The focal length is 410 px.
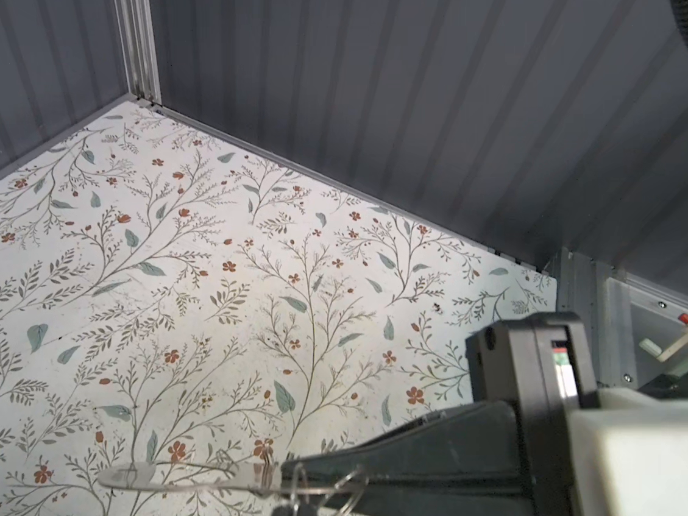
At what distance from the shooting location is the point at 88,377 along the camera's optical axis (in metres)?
0.352

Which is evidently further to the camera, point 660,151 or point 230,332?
point 660,151

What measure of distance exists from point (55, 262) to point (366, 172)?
0.458 metres

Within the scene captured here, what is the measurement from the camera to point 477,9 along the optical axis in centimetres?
51.2

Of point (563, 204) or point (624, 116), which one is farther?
point (563, 204)

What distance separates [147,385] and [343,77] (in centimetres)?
46.2

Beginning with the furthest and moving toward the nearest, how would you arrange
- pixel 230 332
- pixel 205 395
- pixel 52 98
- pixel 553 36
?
pixel 52 98 > pixel 553 36 > pixel 230 332 > pixel 205 395

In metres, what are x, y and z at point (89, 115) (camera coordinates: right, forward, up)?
(-0.421, 0.645, 0.219)

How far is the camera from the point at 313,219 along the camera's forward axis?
0.569m

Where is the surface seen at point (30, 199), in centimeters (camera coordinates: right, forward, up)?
(-39.7, 47.8, 7.0)

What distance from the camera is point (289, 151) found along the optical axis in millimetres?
711

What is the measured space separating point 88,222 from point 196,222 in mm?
130

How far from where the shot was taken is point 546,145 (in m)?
0.569

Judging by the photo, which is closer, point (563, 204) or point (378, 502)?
point (378, 502)

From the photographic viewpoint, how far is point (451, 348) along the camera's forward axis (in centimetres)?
47.7

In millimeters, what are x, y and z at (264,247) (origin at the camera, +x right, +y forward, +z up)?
(-103, 515, 11)

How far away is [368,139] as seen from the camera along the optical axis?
0.647 m

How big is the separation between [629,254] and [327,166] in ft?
1.466

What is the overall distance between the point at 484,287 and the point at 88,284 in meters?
0.477

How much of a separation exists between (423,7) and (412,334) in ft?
1.185

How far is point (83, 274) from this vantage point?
1.393 feet

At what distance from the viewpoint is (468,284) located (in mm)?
551

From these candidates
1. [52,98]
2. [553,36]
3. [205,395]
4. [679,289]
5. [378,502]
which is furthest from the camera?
[679,289]
